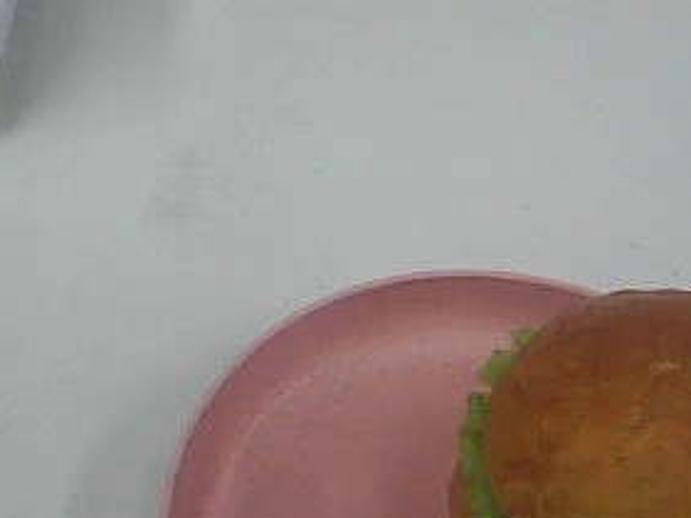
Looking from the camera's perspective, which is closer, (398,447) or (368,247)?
(398,447)

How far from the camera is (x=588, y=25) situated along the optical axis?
600 mm

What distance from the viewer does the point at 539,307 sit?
0.44 metres

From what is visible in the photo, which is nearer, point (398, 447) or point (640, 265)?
point (398, 447)

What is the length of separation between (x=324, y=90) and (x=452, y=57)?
6.5 cm

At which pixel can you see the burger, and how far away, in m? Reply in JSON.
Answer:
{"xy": [670, 479], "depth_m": 0.311}

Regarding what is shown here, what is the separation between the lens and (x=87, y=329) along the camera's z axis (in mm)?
458

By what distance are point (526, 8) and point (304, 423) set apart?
0.28 meters

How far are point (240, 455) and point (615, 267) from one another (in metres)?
0.17

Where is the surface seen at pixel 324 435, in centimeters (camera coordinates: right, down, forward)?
(-0.7, 6.0, 42.0)

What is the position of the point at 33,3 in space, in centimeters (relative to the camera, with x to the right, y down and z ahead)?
(-15.3, -12.5, 59.8)

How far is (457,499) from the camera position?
0.39 m

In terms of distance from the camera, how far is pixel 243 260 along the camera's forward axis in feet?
1.59

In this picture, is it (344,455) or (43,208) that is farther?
(43,208)

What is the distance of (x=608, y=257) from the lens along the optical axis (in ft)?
1.62

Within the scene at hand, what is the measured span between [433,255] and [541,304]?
6.2cm

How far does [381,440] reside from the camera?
421mm

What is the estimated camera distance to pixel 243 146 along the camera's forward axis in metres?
0.53
